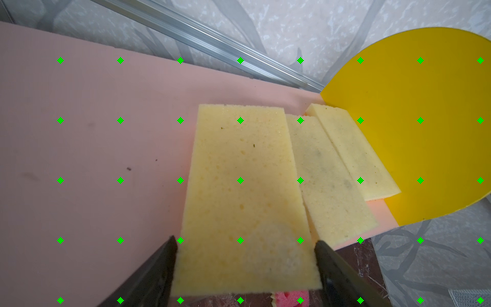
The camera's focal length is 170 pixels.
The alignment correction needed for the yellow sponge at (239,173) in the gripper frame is 2 mm to the left and 29 mm up.
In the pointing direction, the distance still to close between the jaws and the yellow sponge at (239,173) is 30 mm.
